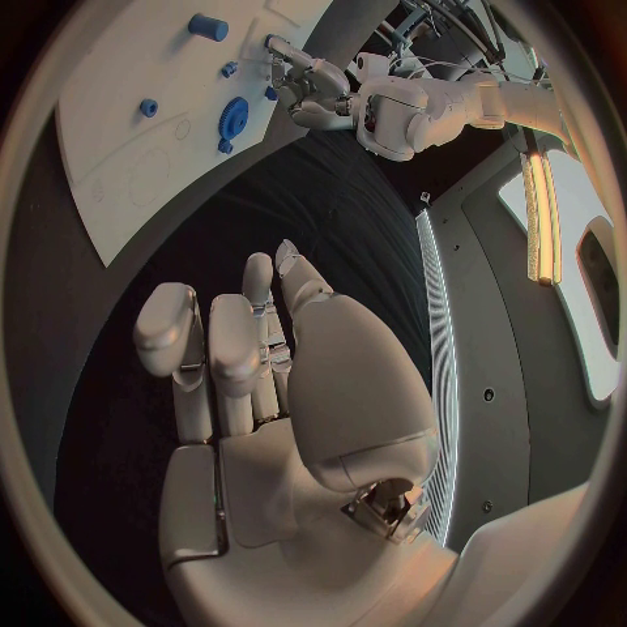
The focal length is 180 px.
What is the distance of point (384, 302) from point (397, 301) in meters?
0.196

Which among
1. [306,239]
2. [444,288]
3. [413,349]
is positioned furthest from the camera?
[444,288]

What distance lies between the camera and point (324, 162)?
52.14 inches

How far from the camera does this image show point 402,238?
1.740 m

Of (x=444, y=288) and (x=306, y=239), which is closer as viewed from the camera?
(x=306, y=239)

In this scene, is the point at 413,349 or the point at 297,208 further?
the point at 413,349

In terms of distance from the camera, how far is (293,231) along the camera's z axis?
841mm

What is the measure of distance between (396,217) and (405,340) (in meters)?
1.394

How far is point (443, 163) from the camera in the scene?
2003 millimetres

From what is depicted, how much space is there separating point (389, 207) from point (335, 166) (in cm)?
87.9

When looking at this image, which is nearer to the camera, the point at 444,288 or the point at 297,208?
the point at 297,208

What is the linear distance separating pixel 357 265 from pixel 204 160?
952 mm

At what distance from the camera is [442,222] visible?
1968mm

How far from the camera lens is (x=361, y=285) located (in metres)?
0.998

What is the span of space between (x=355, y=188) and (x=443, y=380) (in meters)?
1.539

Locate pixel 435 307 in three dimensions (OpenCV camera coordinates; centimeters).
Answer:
(125.5, -4.7, 147.8)

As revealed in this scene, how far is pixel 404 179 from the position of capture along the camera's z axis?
231.5 cm

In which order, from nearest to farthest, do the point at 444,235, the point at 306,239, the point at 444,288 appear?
the point at 306,239
the point at 444,288
the point at 444,235

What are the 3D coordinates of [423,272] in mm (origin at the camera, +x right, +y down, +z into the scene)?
(1369, -394, 1813)

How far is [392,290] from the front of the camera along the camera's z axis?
3.917 feet

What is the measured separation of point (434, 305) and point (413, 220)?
1.522 metres

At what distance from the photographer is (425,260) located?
1.913 m

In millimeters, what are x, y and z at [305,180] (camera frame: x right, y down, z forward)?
(-28, -719, 1060)
